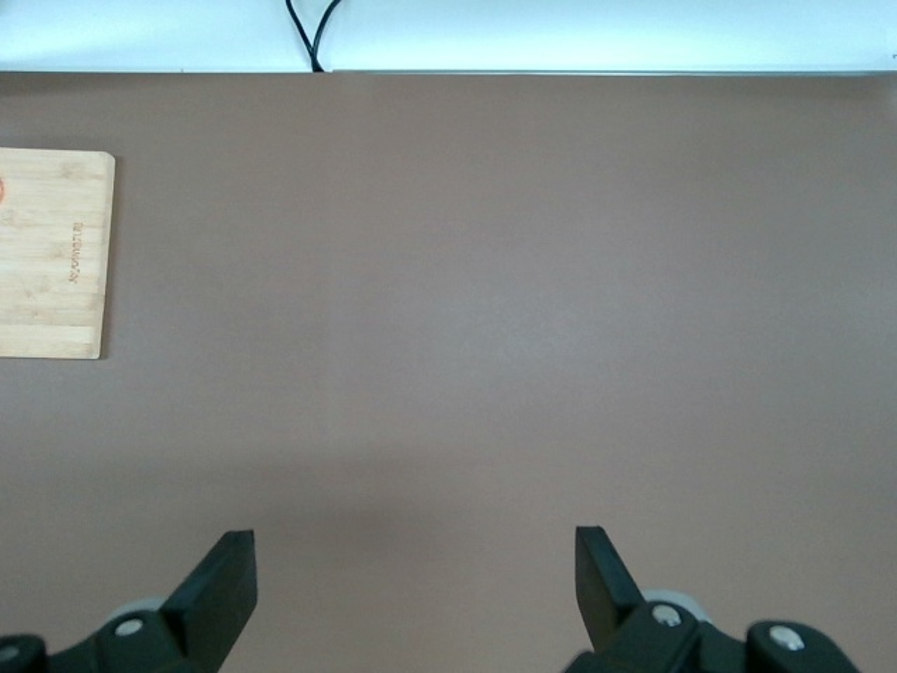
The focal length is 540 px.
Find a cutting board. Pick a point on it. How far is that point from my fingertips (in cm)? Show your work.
Where the fingertips would meet: at (416, 536), depth ≈ 16.4 cm
Cutting board: at (53, 189), depth ≈ 61.6 cm
Ahead = object depth − fingertip depth = 61.6 − 16.4 = 45.2 cm
Right of the fingertips ≈ -44.6 cm
Down from the fingertips ≈ -23.0 cm
Straight-line distance = √(ahead² + right² + down²) = √(45.2² + (-44.6)² + (-23.0)²) = 67.5 cm
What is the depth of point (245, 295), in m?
0.62
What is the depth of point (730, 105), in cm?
64.8
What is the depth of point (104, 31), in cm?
62.6
